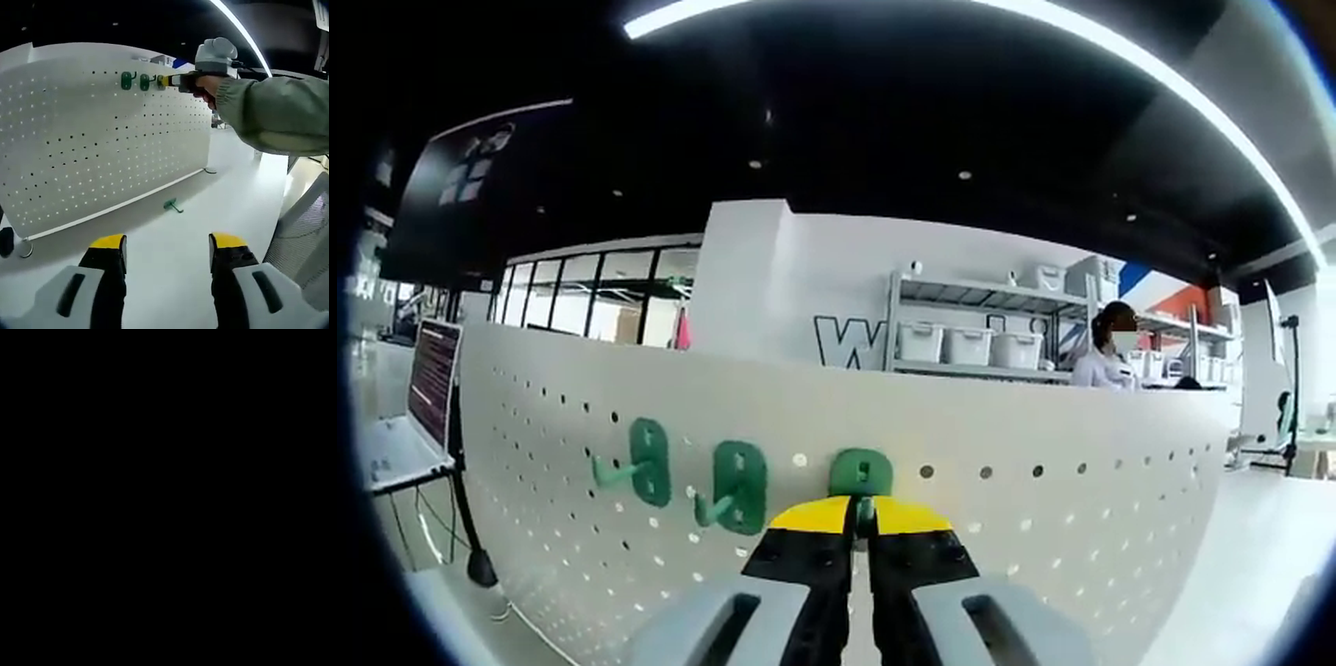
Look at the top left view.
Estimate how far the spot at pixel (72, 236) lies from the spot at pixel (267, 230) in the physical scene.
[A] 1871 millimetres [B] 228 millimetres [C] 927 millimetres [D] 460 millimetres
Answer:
D
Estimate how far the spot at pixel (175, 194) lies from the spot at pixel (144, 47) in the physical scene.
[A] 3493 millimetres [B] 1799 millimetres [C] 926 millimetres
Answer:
A
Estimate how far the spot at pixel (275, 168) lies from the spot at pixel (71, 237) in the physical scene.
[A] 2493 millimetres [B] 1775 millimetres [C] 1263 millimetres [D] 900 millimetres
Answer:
D
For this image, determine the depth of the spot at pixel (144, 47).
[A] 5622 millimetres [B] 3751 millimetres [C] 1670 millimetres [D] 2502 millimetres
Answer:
D
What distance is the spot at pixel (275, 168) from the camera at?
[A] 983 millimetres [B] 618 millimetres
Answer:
B
